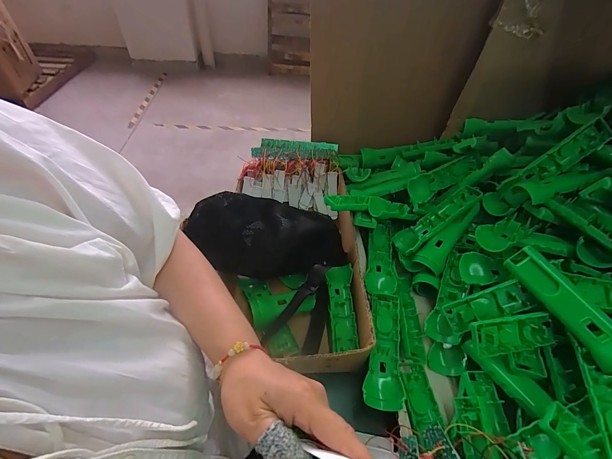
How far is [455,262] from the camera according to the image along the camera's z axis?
1.612 feet

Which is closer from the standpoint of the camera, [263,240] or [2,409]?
[2,409]

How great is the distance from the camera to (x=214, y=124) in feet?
5.72

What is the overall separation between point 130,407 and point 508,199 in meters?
0.57

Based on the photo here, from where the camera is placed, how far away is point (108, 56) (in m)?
1.53

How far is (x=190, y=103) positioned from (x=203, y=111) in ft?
0.28

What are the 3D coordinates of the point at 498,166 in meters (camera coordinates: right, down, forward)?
(0.328, -0.107, 0.514)

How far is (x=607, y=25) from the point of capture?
0.49 metres

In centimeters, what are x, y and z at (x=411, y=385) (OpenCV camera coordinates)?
(14.2, 20.9, 40.7)

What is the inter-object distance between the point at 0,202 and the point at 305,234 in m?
0.38

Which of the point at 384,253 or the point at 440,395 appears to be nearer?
the point at 440,395

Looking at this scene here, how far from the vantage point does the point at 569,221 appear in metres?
0.43

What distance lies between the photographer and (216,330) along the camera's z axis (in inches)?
10.55

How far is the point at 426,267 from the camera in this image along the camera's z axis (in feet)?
1.61

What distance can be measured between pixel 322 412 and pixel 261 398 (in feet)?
0.14

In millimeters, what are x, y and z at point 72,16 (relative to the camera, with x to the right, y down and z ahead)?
(-1018, -930, 1321)

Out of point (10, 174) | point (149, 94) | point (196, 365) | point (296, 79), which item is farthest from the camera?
point (296, 79)

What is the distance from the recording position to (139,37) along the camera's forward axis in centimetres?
149.8

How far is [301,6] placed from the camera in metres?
1.65

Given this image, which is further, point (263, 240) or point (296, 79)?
point (296, 79)

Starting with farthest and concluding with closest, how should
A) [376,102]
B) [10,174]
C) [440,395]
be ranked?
1. [376,102]
2. [440,395]
3. [10,174]

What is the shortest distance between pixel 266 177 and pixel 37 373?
1.606ft

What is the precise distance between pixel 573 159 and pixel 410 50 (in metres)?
0.35
